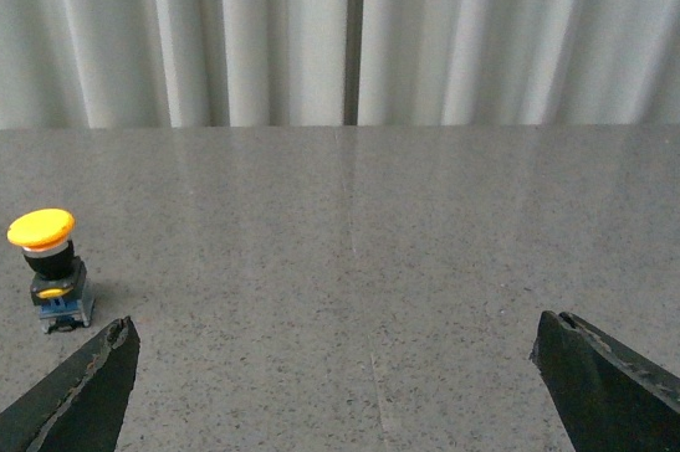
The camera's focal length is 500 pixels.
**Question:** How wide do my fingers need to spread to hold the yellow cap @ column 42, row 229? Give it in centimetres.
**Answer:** 3.6 centimeters

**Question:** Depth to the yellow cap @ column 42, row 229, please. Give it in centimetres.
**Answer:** 29.9 centimeters

